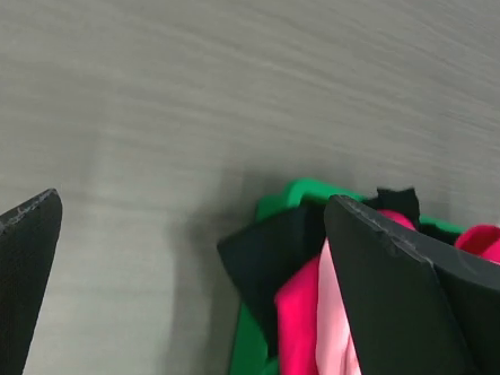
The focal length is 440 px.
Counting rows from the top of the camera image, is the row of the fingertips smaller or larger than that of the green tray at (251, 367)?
smaller

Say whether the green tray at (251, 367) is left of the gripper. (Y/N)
N

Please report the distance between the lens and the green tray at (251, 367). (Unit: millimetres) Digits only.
339

